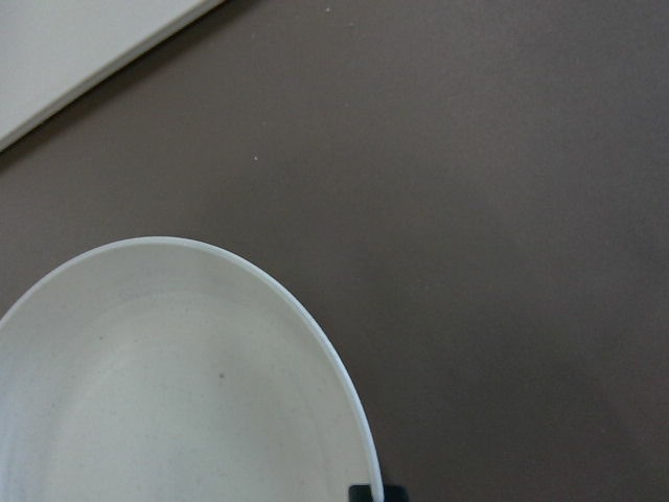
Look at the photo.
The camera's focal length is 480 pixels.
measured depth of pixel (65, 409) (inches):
8.7
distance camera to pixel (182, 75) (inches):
11.1
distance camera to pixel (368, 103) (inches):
9.3
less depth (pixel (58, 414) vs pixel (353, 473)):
pixel (353, 473)
